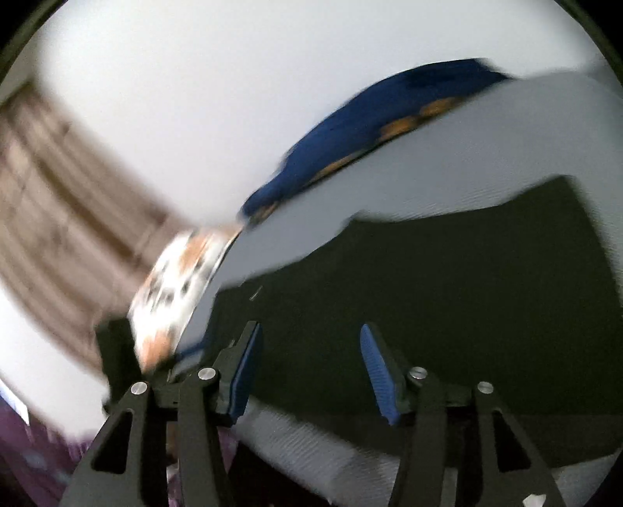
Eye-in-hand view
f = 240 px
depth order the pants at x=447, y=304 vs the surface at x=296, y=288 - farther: the surface at x=296, y=288
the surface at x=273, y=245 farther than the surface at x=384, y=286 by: 339 millimeters
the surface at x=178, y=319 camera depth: 704 millimeters
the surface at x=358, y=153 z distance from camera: 474 millimeters
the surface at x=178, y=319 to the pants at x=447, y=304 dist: 781 millimeters
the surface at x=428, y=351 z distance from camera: 152 millimeters
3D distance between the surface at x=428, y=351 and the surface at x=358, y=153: 446 millimeters
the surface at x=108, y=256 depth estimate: 896 millimeters
